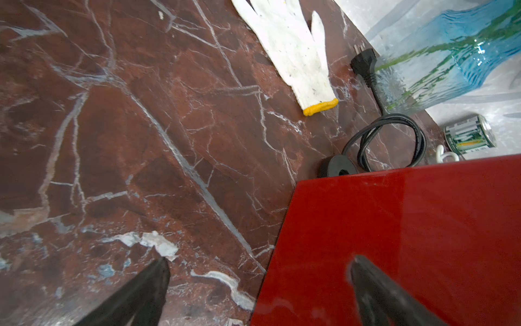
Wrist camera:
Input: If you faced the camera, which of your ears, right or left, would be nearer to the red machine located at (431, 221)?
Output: Left
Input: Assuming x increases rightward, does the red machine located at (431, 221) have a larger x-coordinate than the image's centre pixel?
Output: Yes
